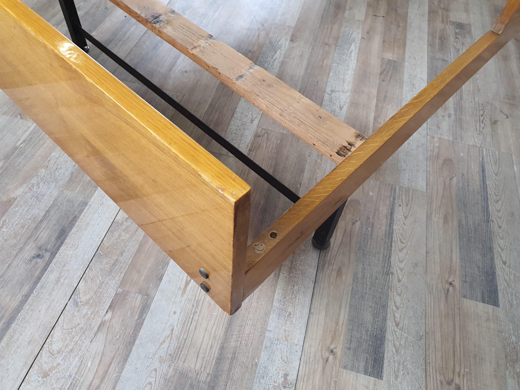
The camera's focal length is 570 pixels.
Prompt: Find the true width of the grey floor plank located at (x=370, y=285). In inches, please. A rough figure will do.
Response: 3 inches

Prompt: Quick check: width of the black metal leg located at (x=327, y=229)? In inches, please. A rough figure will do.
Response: 1 inch

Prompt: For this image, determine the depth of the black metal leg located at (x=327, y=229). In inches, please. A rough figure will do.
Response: 42 inches

